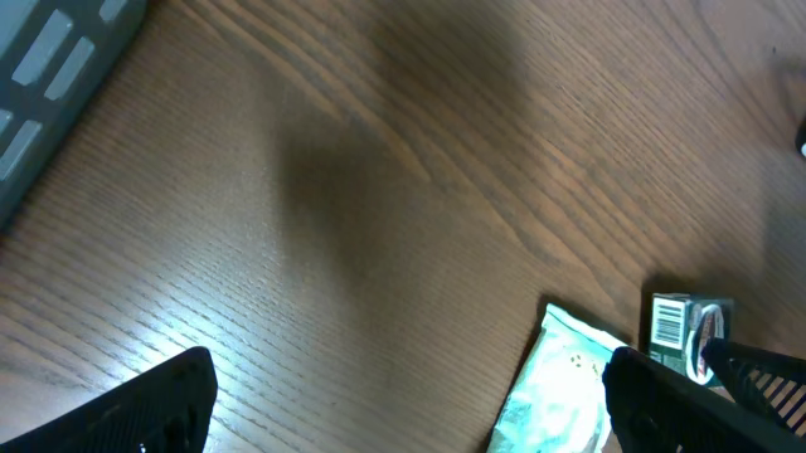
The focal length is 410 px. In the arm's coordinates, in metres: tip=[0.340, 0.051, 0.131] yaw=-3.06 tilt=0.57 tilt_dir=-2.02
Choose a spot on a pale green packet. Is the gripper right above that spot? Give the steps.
Pale green packet: at (556, 417)
Spot straight below the gripper: (327, 292)
Error right in the image ≈ 0.130 m
Error up in the image ≈ -0.074 m
Image right, in the arm's axes = (cos(yaw), sin(yaw)) = (cos(-3.06), sin(-3.06)) = (-0.997, -0.082)
Image up, in the arm's axes = (-sin(yaw), cos(yaw)) = (0.082, -0.997)
Move = error right * image right + error up * image up = 0.130 * (-0.997, -0.082) + (-0.074) * (0.082, -0.997) = (-0.136, 0.063) m
Goal = tip + move = (0.340, 0.051) + (-0.136, 0.063) = (0.204, 0.114) m
Length of the move = sqrt((-0.136)^2 + 0.063^2) = 0.150 m
Lined up (within 0.02 m)? 0.150 >= 0.02, so no
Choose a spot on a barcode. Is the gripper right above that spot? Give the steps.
Barcode: at (670, 308)
Spot straight below the gripper: (327, 292)
Error right in the image ≈ 0.225 m
Error up in the image ≈ -0.015 m
Image right, in the arm's axes = (cos(yaw), sin(yaw)) = (cos(-3.06), sin(-3.06)) = (-0.997, -0.082)
Image up, in the arm's axes = (-sin(yaw), cos(yaw)) = (0.082, -0.997)
Move = error right * image right + error up * image up = 0.225 * (-0.997, -0.082) + (-0.015) * (0.082, -0.997) = (-0.226, -0.003) m
Goal = tip + move = (0.340, 0.051) + (-0.226, -0.003) = (0.114, 0.048) m
Length of the move = sqrt((-0.226)^2 + (-0.003)^2) = 0.226 m
Lined up (within 0.02 m)? 0.226 >= 0.02, so no
